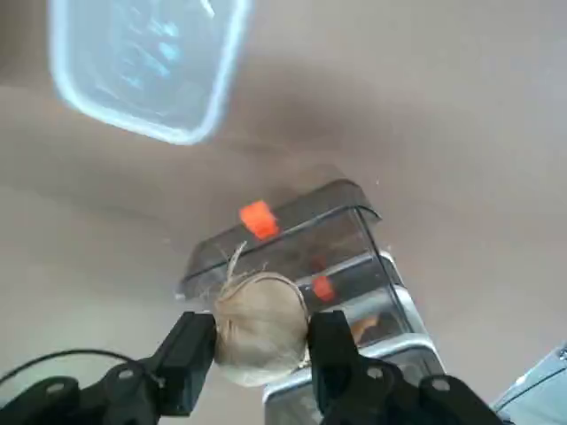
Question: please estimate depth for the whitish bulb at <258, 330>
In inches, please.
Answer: 5.0

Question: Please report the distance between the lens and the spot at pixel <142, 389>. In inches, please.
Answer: 3.5

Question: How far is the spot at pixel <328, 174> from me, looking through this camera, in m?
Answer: 0.276

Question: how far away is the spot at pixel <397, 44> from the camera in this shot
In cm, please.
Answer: 22.9

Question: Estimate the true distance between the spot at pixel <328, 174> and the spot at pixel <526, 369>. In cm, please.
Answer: 36.6

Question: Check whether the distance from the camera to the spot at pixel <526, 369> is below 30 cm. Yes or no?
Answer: No.

